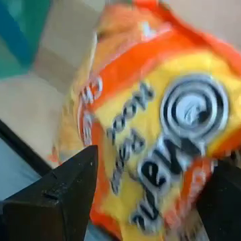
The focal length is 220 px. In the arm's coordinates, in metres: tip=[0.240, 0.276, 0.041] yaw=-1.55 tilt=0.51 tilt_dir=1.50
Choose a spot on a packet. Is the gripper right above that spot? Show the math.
Packet: at (180, 127)
Where the gripper would land: (146, 157)
Offset right in the image ≈ 0.021 m
Offset up in the image ≈ 0.025 m
Image right, in the arm's axes = (cos(yaw), sin(yaw)) = (cos(-1.55), sin(-1.55)) = (0.021, -1.000)
Image up, in the arm's axes = (-sin(yaw), cos(yaw)) = (1.000, 0.021)
Move = offset right × image right + offset up × image up = 0.021 × (0.021, -1.000) + 0.025 × (1.000, 0.021) = (0.025, -0.020) m
Target = tip + move = (0.240, 0.276) + (0.025, -0.020) = (0.265, 0.256) m
Length of the move = √(0.025² + (-0.020)²) = 0.032 m
Lined up (within 0.02 m)? 0.032 ≥ 0.02, so no
